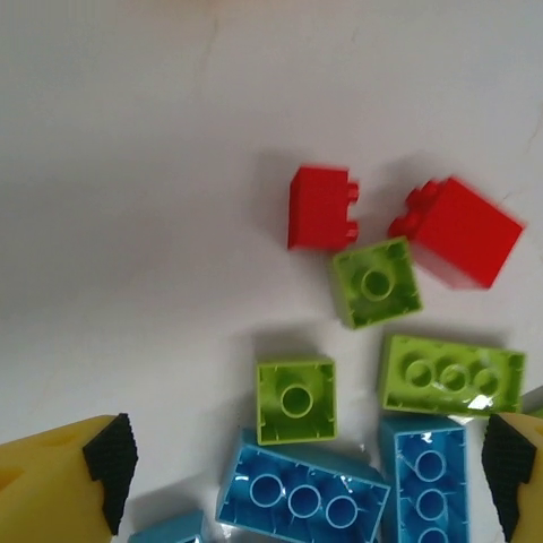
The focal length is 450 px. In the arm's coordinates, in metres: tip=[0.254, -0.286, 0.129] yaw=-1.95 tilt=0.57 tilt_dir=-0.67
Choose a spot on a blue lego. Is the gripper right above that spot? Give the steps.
Blue lego: at (423, 449)
Spot straight below the gripper: (267, 377)
Gap right in the picture ~ 0.063 m
Gap up in the picture ~ -0.032 m
Picture right, in the arm's axes = (cos(yaw), sin(yaw)) = (cos(-1.95), sin(-1.95)) = (-0.370, -0.929)
Picture up, in the arm's axes = (-sin(yaw), cos(yaw)) = (0.929, -0.370)
Move = gap right * picture right + gap up * picture up = 0.063 * (-0.370, -0.929) + (-0.032) * (0.929, -0.370) = (-0.053, -0.047) m
Goal = tip + move = (0.254, -0.286) + (-0.053, -0.047) = (0.201, -0.333) m
Length of the move = sqrt((-0.053)**2 + (-0.047)**2) = 0.071 m
Lined up (within 0.02 m)? 0.071 >= 0.02, so no
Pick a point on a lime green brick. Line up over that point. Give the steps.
Lime green brick: at (296, 387)
Spot straight below the gripper: (267, 377)
Gap right in the picture ~ 0.012 m
Gap up in the picture ~ -0.005 m
Picture right, in the arm's axes = (cos(yaw), sin(yaw)) = (cos(-1.95), sin(-1.95)) = (-0.370, -0.929)
Picture up, in the arm's axes = (-sin(yaw), cos(yaw)) = (0.929, -0.370)
Move = gap right * picture right + gap up * picture up = 0.012 * (-0.370, -0.929) + (-0.005) * (0.929, -0.370) = (-0.009, -0.009) m
Goal = tip + move = (0.254, -0.286) + (-0.009, -0.009) = (0.245, -0.295) m
Length of the move = sqrt((-0.009)**2 + (-0.009)**2) = 0.013 m
Lined up before the move (within 0.02 m)? 0.013 < 0.02, so yes
